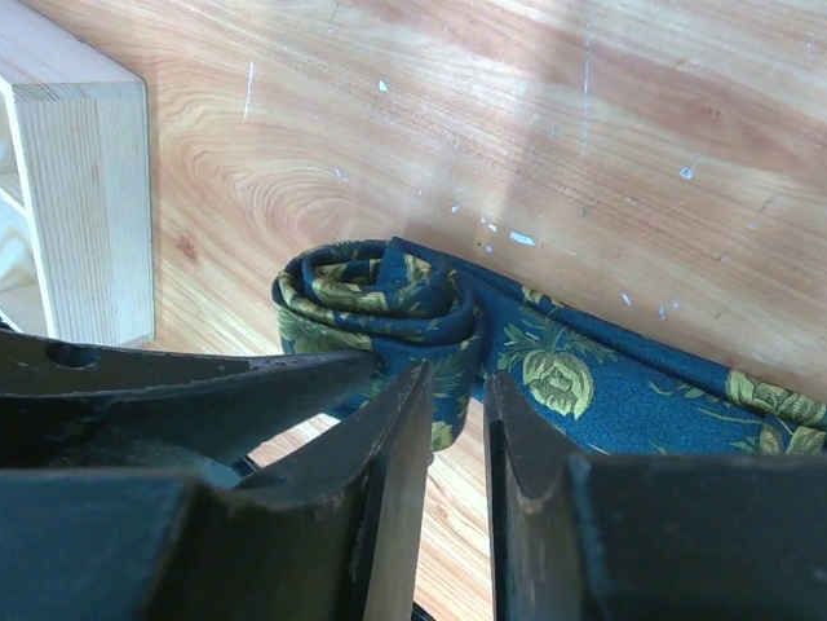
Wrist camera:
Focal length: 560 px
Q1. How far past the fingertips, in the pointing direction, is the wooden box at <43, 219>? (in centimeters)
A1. 10.9

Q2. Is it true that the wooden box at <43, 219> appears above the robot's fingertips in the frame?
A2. yes

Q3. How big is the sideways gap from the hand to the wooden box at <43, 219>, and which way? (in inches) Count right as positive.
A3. -7.6

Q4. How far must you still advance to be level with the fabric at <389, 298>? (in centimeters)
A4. 2.8

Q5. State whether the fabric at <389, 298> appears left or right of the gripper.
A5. left

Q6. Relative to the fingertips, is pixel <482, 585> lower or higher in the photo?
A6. lower

